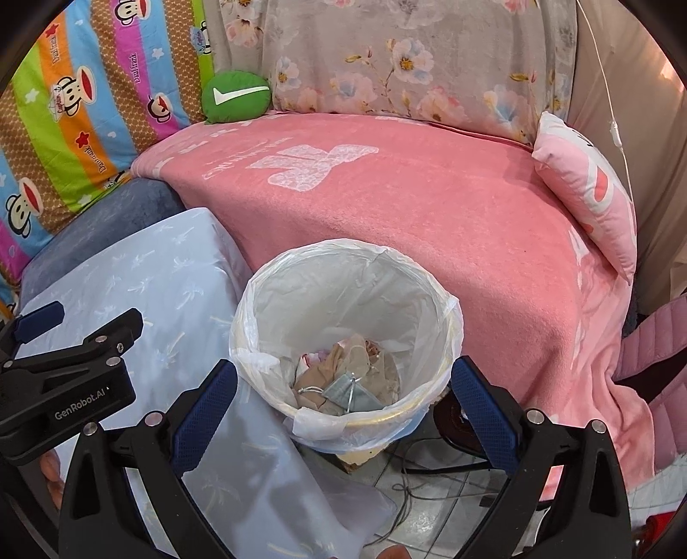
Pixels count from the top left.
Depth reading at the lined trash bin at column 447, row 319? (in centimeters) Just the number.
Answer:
27.8
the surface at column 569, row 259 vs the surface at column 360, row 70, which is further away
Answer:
surface at column 360, row 70
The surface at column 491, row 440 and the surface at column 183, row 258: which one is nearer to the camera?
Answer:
surface at column 491, row 440
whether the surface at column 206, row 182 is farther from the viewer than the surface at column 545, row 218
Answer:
yes
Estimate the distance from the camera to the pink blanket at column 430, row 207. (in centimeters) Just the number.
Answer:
38.9
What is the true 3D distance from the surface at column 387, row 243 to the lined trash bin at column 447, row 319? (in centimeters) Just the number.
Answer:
13.2
